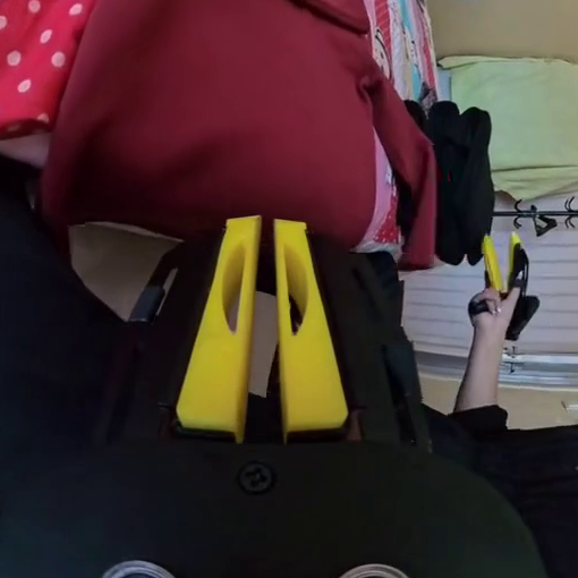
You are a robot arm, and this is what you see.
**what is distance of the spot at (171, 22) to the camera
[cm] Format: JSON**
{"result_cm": 15.0}

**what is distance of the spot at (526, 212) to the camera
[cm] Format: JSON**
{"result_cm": 199.3}

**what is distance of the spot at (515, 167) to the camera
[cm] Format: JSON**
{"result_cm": 183.2}

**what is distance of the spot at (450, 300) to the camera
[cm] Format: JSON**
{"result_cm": 261.1}

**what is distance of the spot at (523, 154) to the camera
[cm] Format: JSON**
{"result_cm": 178.0}

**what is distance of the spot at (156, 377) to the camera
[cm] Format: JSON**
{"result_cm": 7.0}

